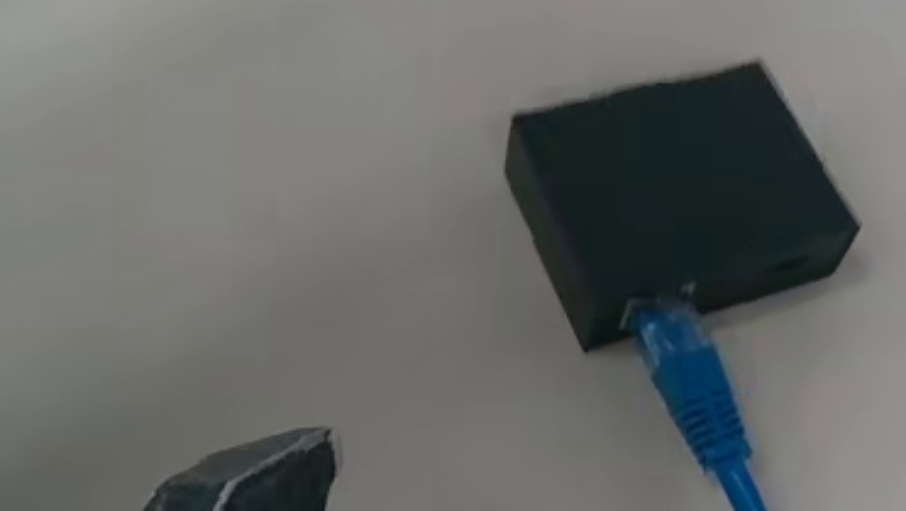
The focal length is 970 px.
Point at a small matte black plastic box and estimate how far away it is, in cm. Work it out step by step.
Location: (682, 187)
Endpoints: (533, 238), (814, 152)
Size in the image = sqrt((814 - 533)^2 + (238 - 152)^2) = 294 px
Physical size ≈ 5.8 cm
Distance = focal length * physical size / size in the image = 970 * 5.8 / 294 = 19.1 cm
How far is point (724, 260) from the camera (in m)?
0.178
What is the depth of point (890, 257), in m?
0.198
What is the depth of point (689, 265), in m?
0.176
